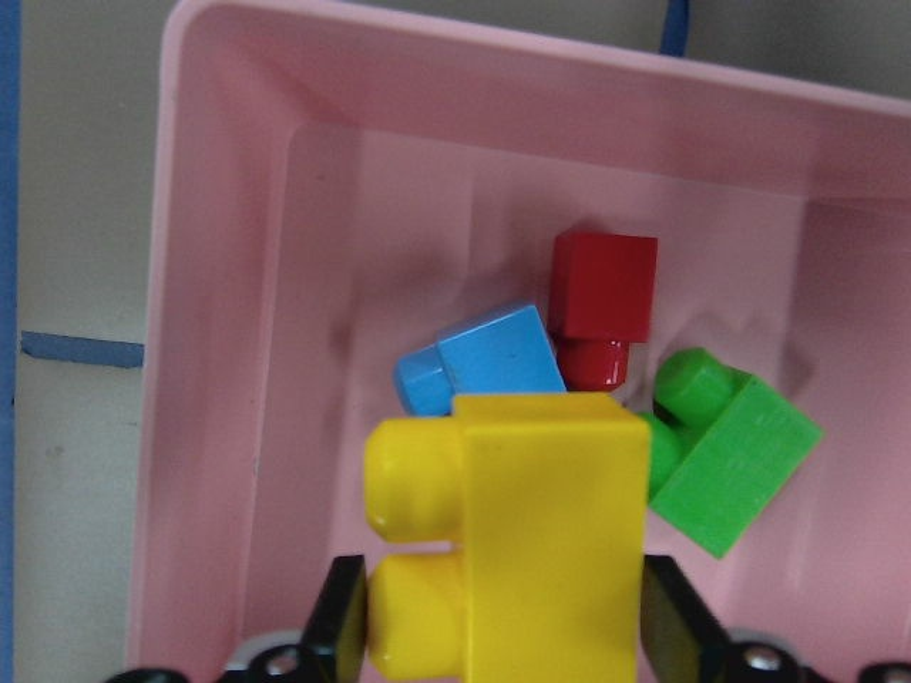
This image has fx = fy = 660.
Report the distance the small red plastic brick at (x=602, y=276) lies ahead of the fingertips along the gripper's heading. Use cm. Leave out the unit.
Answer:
8.9
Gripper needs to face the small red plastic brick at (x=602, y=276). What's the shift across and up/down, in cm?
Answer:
3.9 to the right and 7.2 up
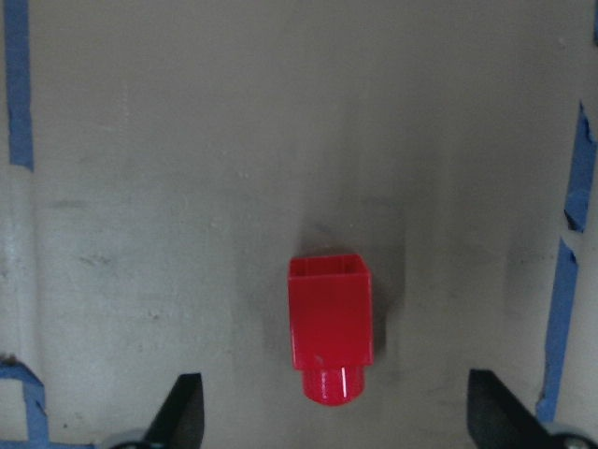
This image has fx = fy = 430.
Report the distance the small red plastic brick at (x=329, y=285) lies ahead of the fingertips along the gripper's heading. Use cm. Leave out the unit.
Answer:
0.6
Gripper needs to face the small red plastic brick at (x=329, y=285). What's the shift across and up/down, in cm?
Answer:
0.1 to the left and 3.4 up
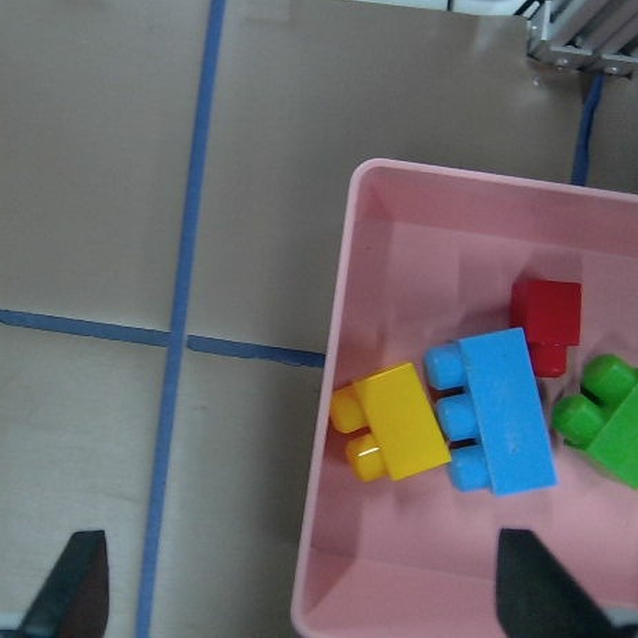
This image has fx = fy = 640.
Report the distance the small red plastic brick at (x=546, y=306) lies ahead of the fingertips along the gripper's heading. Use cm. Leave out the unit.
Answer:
22.4
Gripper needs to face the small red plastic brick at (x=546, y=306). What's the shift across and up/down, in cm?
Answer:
15.7 to the right and 3.5 up
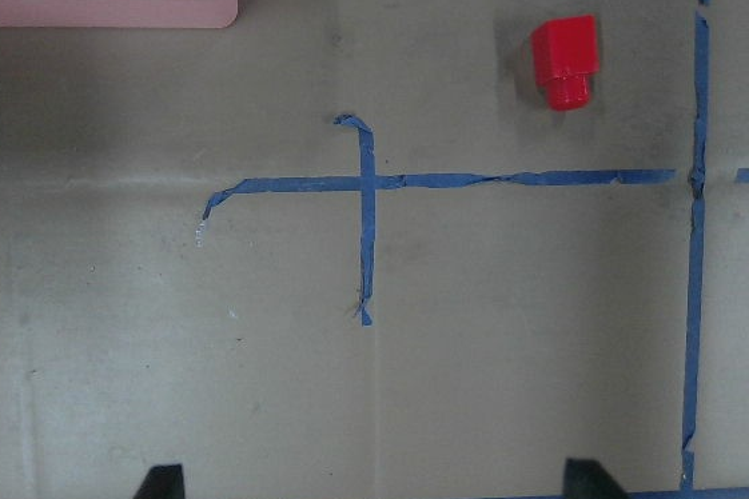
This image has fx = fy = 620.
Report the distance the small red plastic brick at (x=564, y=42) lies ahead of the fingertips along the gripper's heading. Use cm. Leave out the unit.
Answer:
26.2
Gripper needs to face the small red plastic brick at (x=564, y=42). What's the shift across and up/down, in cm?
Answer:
14.2 to the right and 16.6 up
